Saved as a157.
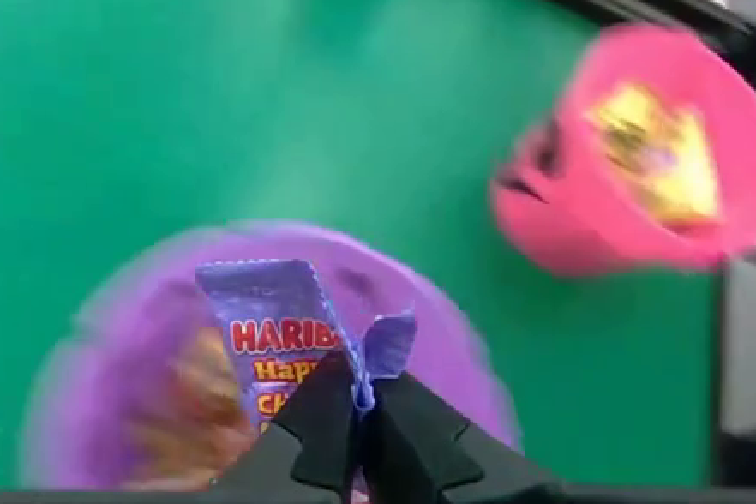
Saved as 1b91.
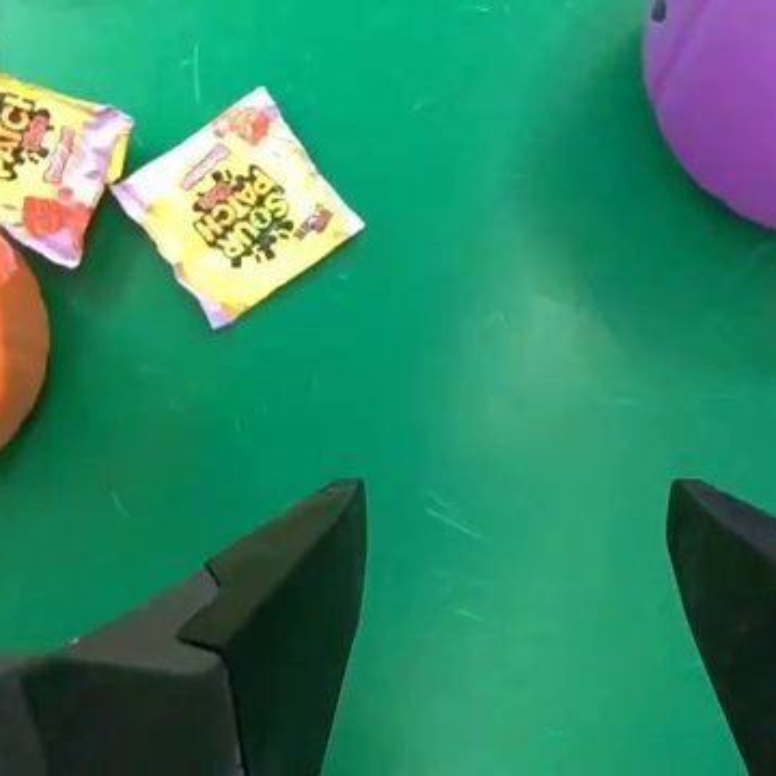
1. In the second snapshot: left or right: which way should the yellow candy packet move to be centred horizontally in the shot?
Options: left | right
right
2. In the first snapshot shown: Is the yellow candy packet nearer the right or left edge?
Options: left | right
right
